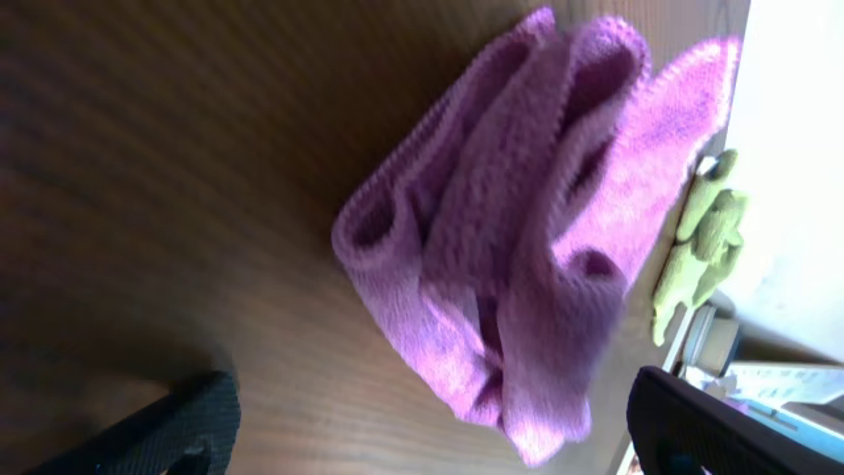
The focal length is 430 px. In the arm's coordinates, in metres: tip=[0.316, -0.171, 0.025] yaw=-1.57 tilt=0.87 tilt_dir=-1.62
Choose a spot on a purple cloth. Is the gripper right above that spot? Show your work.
Purple cloth: pixel (496, 230)
Where the gripper would land: (318, 320)
Gap right in the image ≈ 0.025 m
Gap up in the image ≈ 0.030 m
Image right, in the arm's axes = (cos(yaw), sin(yaw)) = (cos(-1.57), sin(-1.57)) = (0.001, -1.000)
Image up, in the arm's axes = (-sin(yaw), cos(yaw)) = (1.000, 0.001)
Move = gap right * image right + gap up * image up = 0.025 * (0.001, -1.000) + 0.030 * (1.000, 0.001) = (0.030, -0.025) m
New position = tip + move = (0.316, -0.171) + (0.030, -0.025) = (0.346, -0.196) m
Length of the move = sqrt(0.030^2 + (-0.025)^2) = 0.039 m
Lined up (within 0.02 m)? 0.039 >= 0.02, so no
